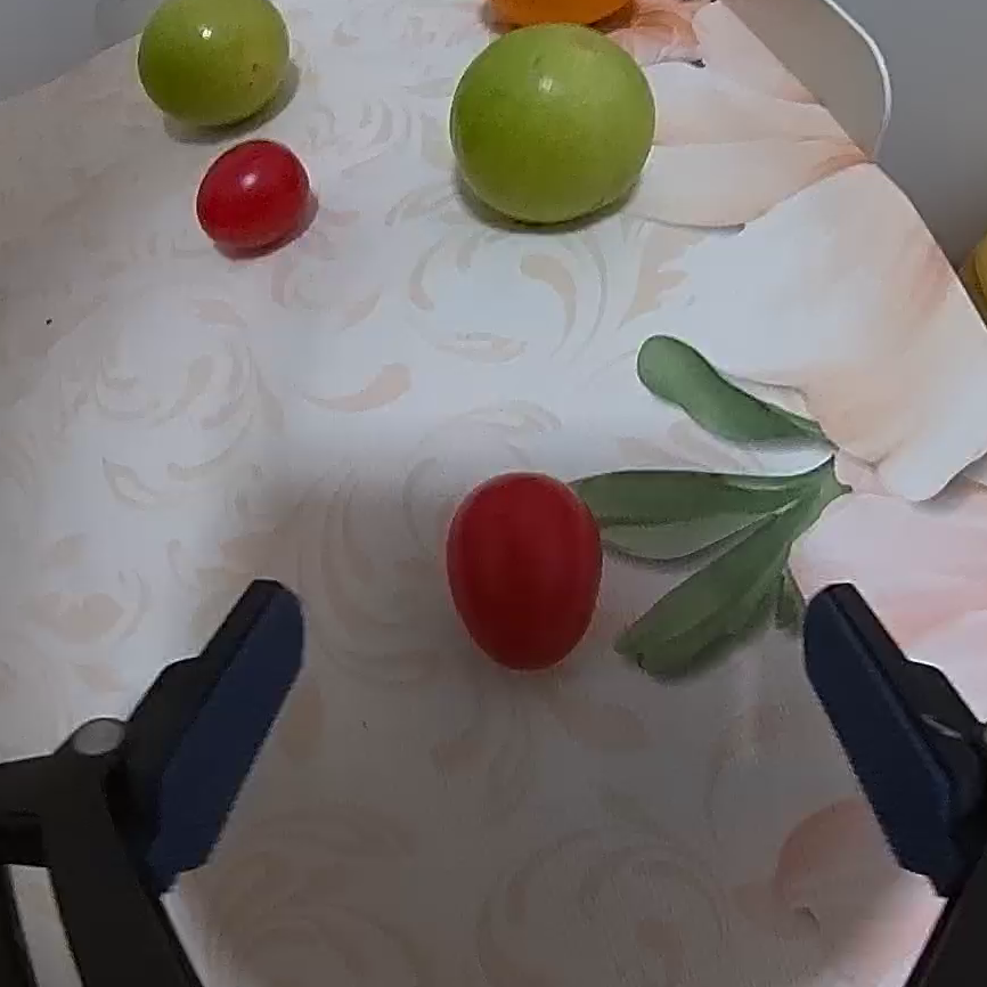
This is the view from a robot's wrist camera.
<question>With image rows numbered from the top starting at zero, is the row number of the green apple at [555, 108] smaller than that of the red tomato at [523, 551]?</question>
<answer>Yes</answer>
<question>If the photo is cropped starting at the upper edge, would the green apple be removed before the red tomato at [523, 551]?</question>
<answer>Yes</answer>
